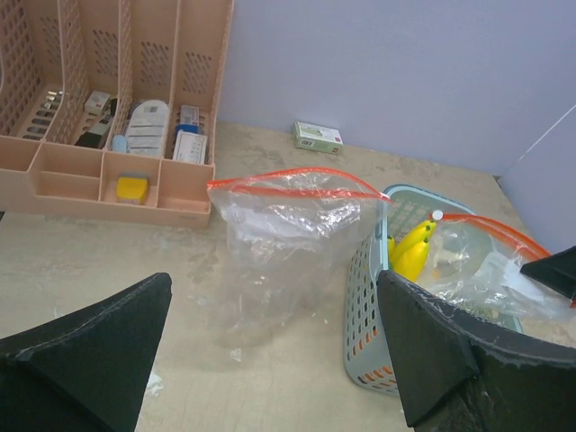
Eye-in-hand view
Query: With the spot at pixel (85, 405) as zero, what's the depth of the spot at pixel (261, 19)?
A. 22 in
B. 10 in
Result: A. 22 in
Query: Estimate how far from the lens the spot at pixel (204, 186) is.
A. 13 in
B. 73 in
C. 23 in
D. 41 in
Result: C. 23 in
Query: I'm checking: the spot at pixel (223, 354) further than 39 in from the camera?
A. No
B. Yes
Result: A. No
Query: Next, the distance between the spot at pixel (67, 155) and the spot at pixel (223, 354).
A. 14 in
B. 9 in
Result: A. 14 in
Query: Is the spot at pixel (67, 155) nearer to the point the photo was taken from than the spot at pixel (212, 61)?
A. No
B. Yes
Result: B. Yes
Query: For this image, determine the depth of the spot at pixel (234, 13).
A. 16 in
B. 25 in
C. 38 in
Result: B. 25 in
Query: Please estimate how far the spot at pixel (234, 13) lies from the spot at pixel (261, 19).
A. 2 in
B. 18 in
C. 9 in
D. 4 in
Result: A. 2 in
